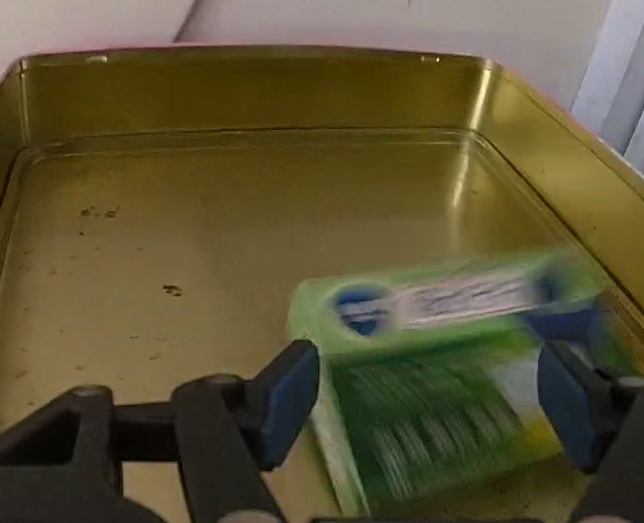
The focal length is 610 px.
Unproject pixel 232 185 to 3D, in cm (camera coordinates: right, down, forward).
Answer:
(-5.1, -4.2, 33.4)

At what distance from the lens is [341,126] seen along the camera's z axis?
38.1cm

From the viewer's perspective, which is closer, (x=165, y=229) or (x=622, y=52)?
(x=165, y=229)

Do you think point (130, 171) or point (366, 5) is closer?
point (130, 171)

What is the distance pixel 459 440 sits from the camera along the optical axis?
182 mm

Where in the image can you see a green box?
(441, 381)

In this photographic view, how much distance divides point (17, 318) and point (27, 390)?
1.55 inches

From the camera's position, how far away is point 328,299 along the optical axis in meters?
0.22

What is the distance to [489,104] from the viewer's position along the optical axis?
14.89 inches

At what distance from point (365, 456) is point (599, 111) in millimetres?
448

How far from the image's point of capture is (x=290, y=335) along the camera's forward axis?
0.790 ft

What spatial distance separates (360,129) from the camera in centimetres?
38.5

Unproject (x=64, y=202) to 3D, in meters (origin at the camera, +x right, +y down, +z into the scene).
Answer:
(-0.139, -0.029, 0.302)

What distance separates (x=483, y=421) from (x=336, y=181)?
0.656ft

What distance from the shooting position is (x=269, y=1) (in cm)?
35.4

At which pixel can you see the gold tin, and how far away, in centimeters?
(116, 259), 27.6 centimeters

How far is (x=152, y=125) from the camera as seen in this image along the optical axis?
0.34 metres

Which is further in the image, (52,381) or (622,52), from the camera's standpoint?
(622,52)

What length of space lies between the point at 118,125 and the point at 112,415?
0.914 feet
